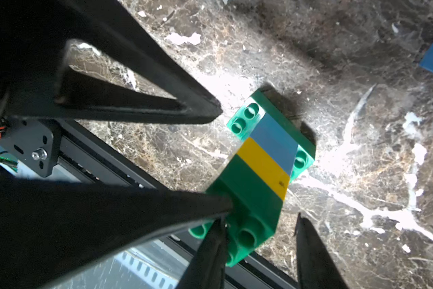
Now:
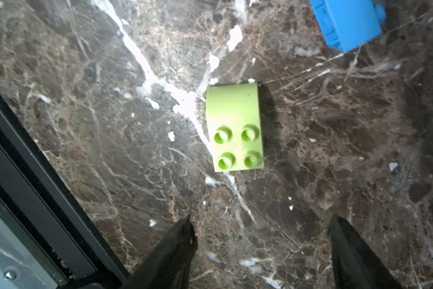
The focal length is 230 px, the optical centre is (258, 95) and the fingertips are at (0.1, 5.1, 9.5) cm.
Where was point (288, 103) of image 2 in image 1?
out of view
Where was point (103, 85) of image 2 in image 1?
[335, 233]
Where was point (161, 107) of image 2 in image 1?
[386, 230]
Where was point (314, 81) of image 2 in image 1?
out of view
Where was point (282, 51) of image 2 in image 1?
out of view
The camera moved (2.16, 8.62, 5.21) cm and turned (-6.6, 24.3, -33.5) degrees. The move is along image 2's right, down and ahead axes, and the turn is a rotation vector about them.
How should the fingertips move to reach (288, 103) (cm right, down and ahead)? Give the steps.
In image 1: out of view, so can't triangulate
Estimated depth ≈ 15.3 cm
Right of the camera = (x - centre x) × depth / focal length = (288 - 258) × 15.3 / 230 = 2.0 cm
Down from the camera = (y - centre y) × depth / focal length = (103 - 95) × 15.3 / 230 = 0.5 cm
From the fingertips = (right, down, depth) - fingertips = (2.0, 0.5, 15.3) - (0.1, 5.1, 9.5) = (1.9, -4.6, 5.8) cm
If I closed now, would that point be between the fingertips? no
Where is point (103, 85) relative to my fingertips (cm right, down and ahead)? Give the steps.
In image 1: (335, 233)
Lens distortion: small, but non-square pixels can throw off triangulation
Estimated depth ≈ 15.1 cm
Right of the camera = (x - centre x) × depth / focal length = (103 - 258) × 15.1 / 230 = -10.2 cm
Down from the camera = (y - centre y) × depth / focal length = (85 - 95) × 15.1 / 230 = -0.7 cm
From the fingertips = (right, down, depth) - fingertips = (-10.2, -0.7, 15.1) - (0.1, 5.1, 9.5) = (-10.3, -5.8, 5.6) cm
If I closed now, would that point be between the fingertips? no
